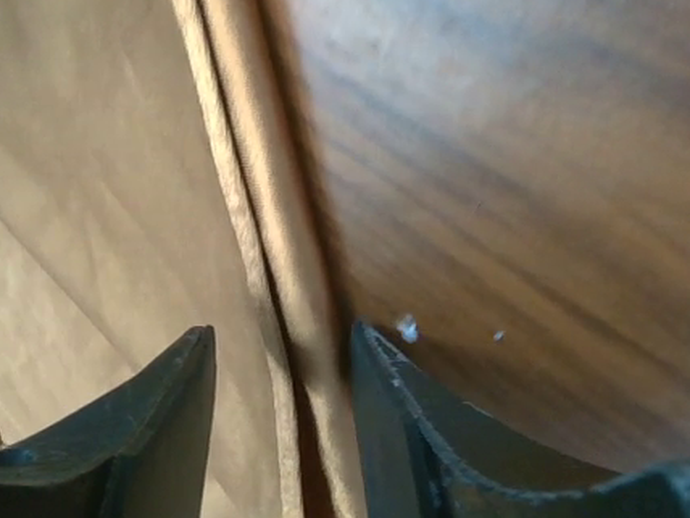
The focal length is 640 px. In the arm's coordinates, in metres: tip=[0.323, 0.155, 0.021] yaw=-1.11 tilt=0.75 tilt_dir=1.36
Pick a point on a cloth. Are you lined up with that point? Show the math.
Cloth: at (33, 36)
Going straight down, the gripper lands at: (293, 330)
Offset right in the image ≈ -0.098 m
Offset up in the image ≈ 0.061 m
Image right, in the arm's axes = (cos(yaw), sin(yaw)) = (cos(-1.11), sin(-1.11)) = (0.445, -0.896)
Image up, in the arm's axes = (-sin(yaw), cos(yaw)) = (0.896, 0.445)
Move = offset right * image right + offset up * image up = -0.098 * (0.445, -0.896) + 0.061 * (0.896, 0.445) = (0.011, 0.115) m
New position = tip + move = (0.323, 0.155) + (0.011, 0.115) = (0.334, 0.270) m
Distance to move = sqrt(0.011^2 + 0.115^2) = 0.116 m
Lined up (within 0.02 m)? 0.116 >= 0.02, so no
